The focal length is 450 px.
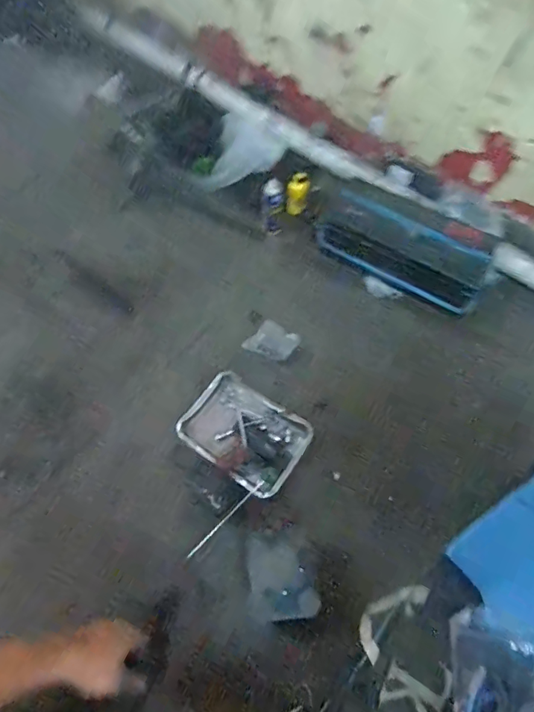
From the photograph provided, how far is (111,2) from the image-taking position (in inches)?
69.67

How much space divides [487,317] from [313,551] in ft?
3.337

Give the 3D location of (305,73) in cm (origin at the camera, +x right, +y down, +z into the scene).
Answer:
(13.5, -97.9, 157.0)

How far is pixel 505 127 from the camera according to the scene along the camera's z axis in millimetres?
1325

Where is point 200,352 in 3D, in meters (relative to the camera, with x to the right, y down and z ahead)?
(-0.207, -0.012, 1.408)

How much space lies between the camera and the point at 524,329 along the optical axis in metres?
1.511

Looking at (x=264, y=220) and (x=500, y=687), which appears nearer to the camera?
(x=500, y=687)

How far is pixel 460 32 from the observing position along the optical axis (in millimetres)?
1250

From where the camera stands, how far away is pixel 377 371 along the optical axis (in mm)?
1420

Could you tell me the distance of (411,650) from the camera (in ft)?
2.452

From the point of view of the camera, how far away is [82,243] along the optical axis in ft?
5.217

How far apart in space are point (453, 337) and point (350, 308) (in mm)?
331

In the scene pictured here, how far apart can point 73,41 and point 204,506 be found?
6.504 ft

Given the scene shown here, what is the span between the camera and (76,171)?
1.649 m

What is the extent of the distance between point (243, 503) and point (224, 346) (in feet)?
1.573

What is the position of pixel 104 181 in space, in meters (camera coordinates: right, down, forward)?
(-0.595, -0.642, 1.659)

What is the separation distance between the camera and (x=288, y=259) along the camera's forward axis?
154.5 cm

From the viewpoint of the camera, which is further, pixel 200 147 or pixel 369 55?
pixel 200 147

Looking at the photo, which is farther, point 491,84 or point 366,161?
point 366,161

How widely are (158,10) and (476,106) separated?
4.027ft

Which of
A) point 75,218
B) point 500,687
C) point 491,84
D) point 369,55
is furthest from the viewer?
point 75,218

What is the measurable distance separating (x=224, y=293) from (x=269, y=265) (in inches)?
7.29

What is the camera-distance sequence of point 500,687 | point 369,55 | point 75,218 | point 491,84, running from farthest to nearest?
point 75,218 → point 369,55 → point 491,84 → point 500,687
